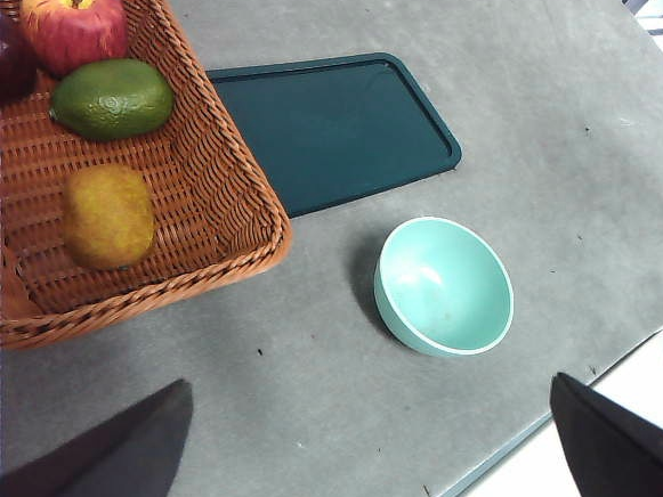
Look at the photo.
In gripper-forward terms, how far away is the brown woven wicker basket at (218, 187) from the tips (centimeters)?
28.1

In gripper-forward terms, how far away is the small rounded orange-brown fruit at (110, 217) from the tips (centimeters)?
20.8

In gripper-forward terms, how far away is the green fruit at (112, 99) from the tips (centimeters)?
27.5

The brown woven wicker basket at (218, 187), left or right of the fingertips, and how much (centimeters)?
11.8 to the left

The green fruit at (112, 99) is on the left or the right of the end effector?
left

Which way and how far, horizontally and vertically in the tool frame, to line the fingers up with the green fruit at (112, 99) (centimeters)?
18.3 to the left and 5.3 up

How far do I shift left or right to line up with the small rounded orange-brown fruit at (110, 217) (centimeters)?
16.4 to the left

